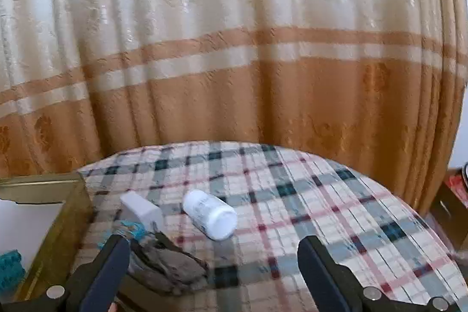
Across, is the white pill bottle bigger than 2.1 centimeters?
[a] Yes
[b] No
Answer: a
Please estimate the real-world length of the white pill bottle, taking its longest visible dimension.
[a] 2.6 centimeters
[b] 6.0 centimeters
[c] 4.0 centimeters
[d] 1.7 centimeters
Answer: b
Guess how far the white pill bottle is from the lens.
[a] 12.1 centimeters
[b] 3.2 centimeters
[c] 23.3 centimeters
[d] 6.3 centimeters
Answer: c
